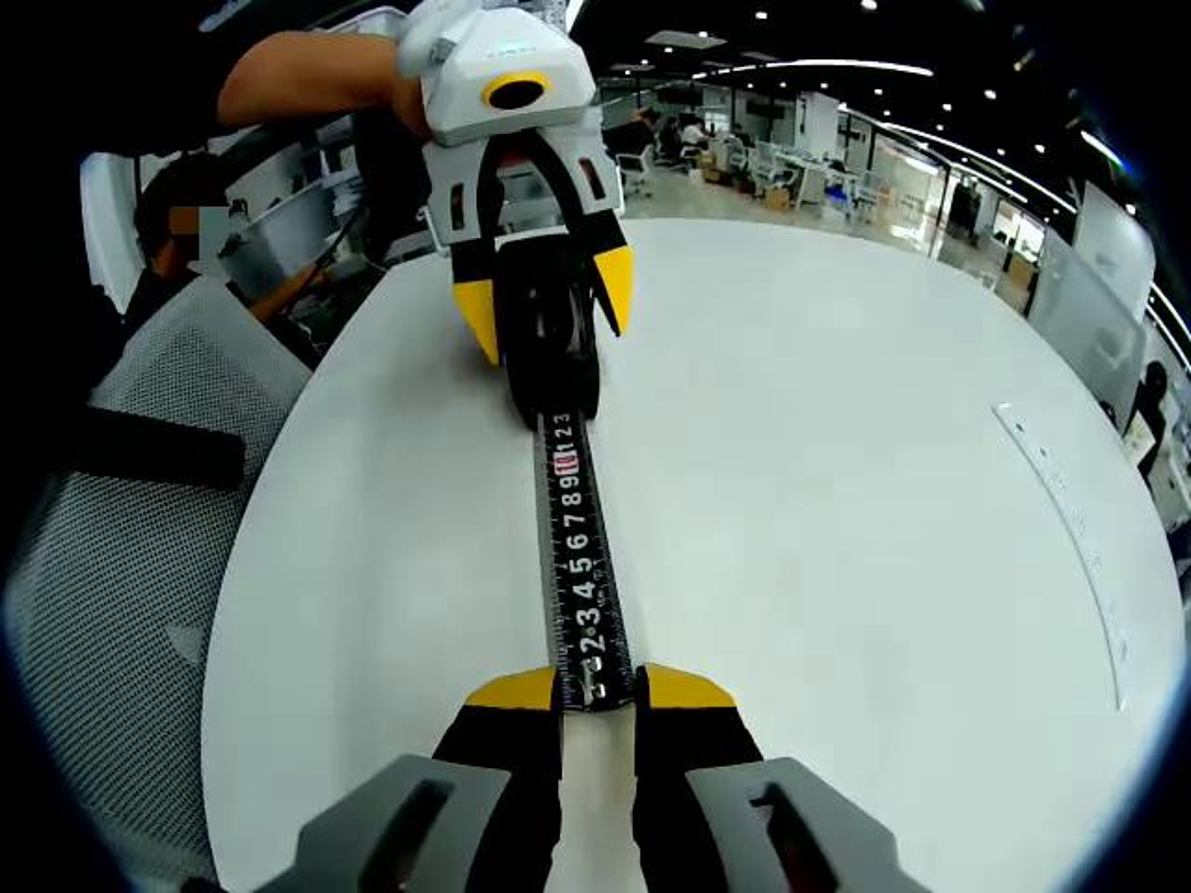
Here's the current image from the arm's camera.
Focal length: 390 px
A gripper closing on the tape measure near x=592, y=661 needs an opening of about 24mm.
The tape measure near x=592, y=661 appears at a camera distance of 117mm.
